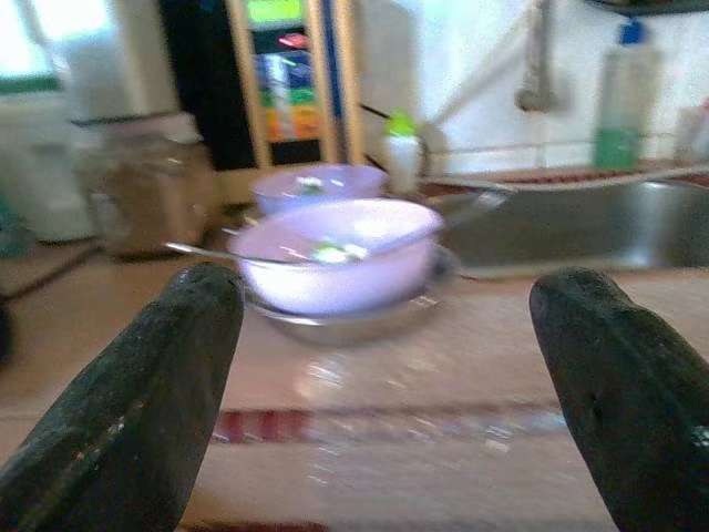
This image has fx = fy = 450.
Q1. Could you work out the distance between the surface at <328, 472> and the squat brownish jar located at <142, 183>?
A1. 0.352 m.

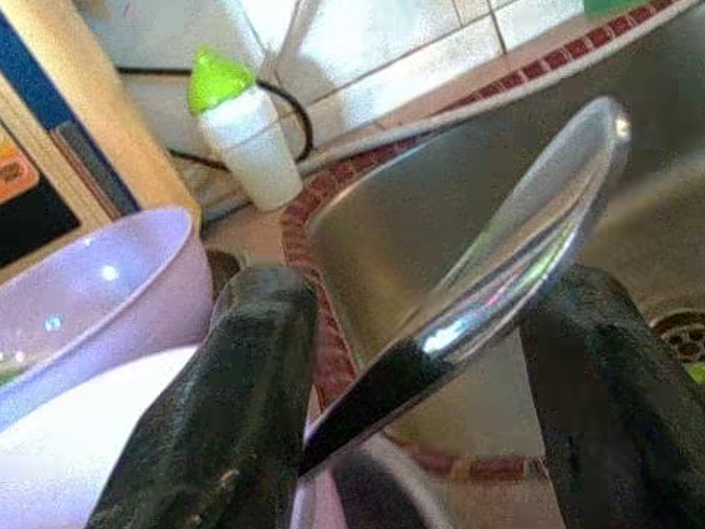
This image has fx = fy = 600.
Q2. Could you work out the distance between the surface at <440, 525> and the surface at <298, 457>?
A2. 0.051 m.

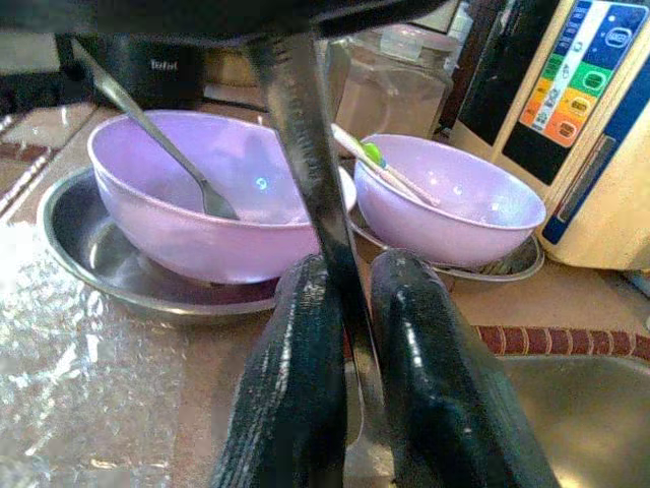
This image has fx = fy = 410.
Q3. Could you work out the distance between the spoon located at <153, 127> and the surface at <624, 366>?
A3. 0.355 m.

